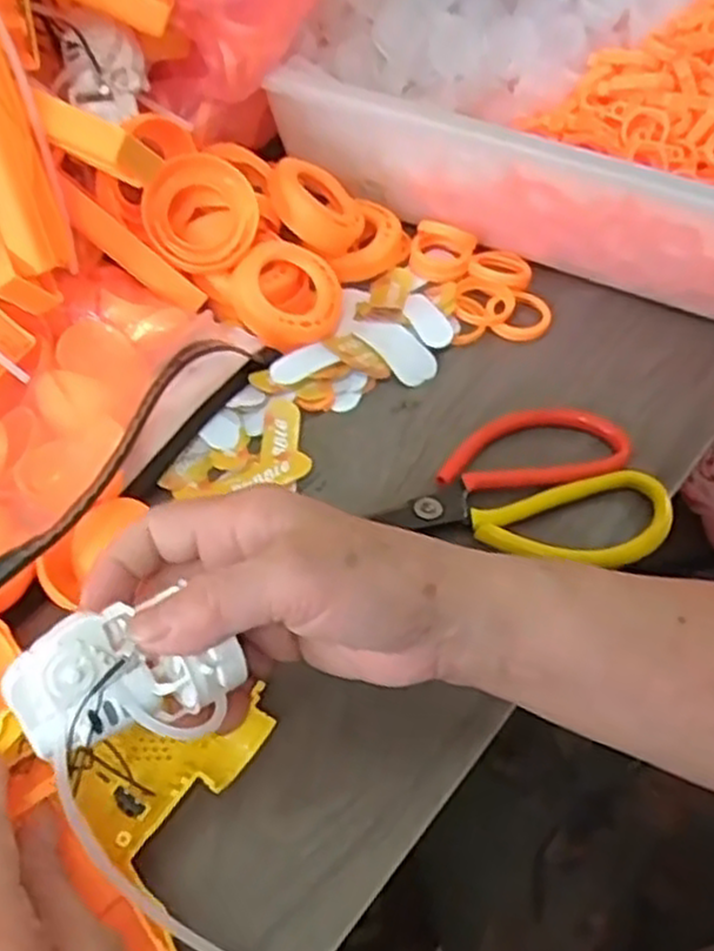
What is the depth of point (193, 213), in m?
0.422
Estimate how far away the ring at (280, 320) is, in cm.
43.8
